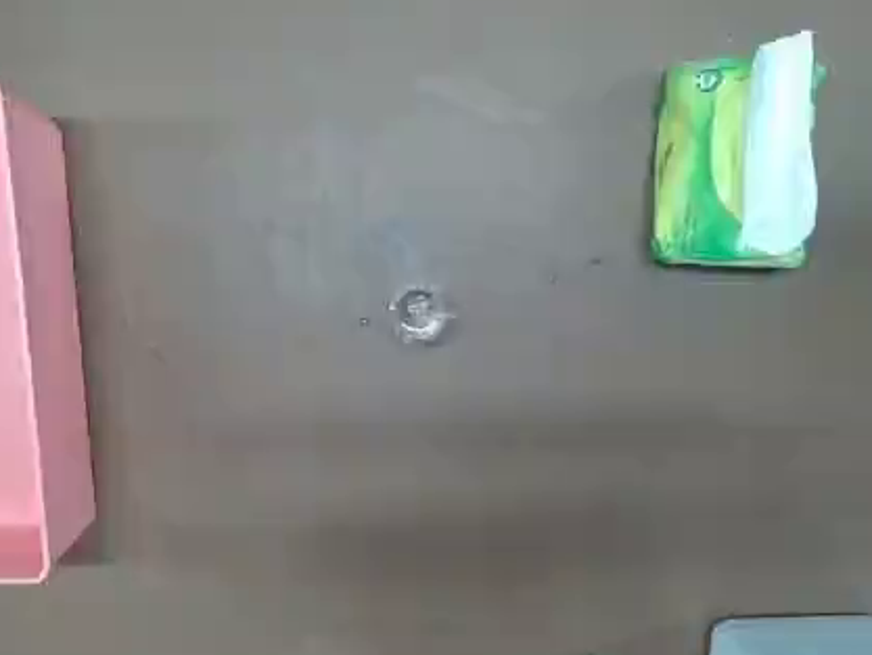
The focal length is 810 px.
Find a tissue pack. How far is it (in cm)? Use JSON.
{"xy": [735, 168], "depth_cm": 51.3}
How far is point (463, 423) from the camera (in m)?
0.61
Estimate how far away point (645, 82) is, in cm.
57.0
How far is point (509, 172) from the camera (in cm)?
58.2
